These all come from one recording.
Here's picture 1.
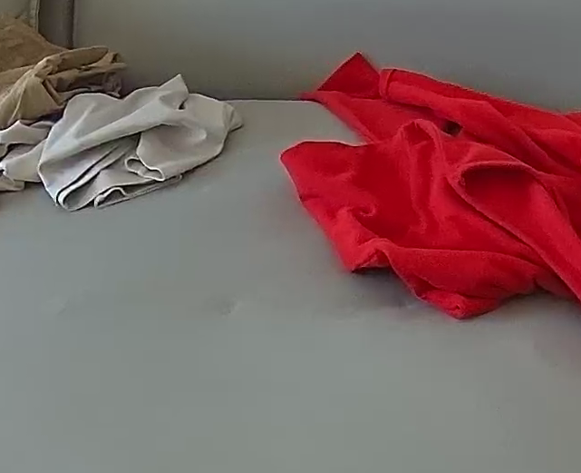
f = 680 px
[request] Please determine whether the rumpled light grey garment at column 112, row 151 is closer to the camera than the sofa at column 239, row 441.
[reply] No
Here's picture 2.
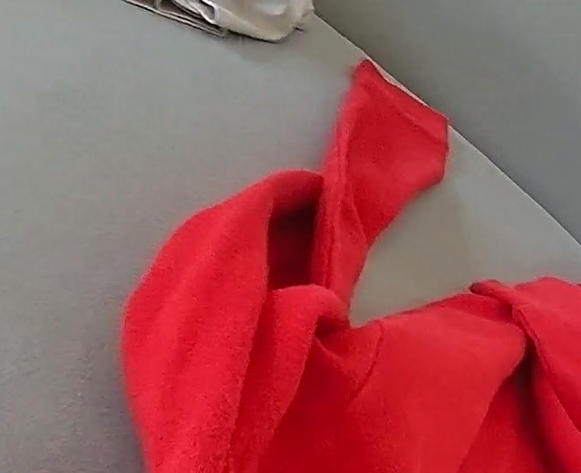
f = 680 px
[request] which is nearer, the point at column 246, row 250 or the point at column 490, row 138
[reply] point at column 246, row 250
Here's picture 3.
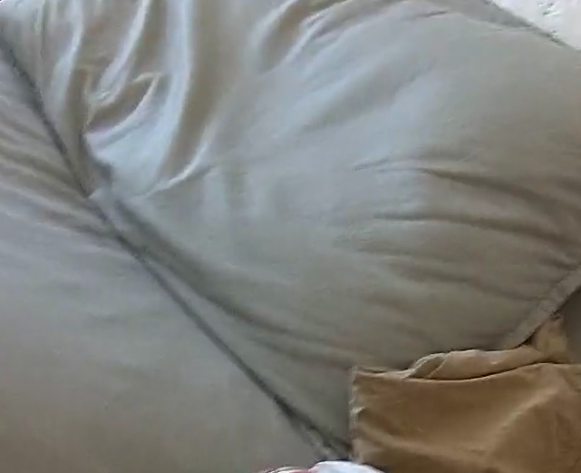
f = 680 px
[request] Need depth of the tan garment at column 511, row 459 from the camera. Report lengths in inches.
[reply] 15.0
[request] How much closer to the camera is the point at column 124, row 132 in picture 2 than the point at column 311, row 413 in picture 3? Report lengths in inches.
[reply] 5.2
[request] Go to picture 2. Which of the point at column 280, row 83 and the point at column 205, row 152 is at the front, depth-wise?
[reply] point at column 205, row 152
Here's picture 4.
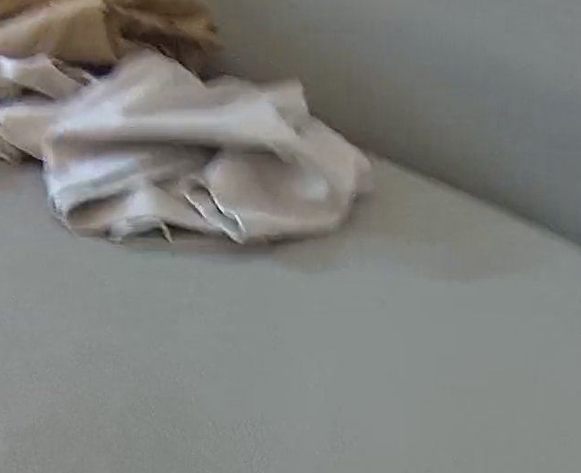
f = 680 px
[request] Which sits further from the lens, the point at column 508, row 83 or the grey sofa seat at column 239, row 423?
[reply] point at column 508, row 83
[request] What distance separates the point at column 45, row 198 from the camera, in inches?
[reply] 14.0
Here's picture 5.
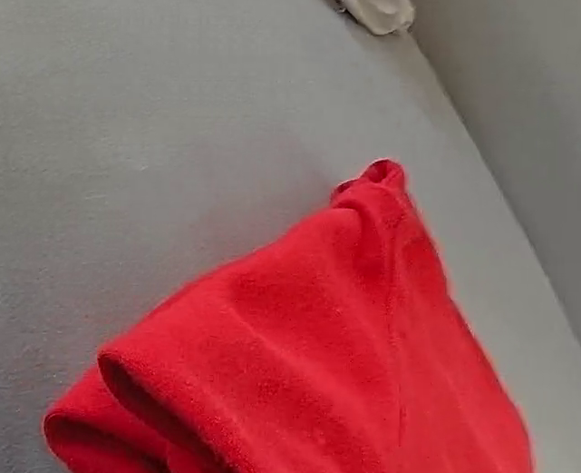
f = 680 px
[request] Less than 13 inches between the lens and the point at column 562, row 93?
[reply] No
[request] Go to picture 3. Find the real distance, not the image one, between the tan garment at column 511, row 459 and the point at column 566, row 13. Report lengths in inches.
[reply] 29.0
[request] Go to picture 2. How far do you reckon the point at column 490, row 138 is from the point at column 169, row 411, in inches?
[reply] 19.6
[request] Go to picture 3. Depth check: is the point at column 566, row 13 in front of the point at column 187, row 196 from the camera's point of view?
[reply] No
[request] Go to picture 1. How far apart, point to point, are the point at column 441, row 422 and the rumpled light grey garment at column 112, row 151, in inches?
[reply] 15.9
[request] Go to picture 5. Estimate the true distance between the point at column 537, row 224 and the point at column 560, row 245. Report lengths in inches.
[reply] 1.3
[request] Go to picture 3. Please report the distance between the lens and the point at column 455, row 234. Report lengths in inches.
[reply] 18.4
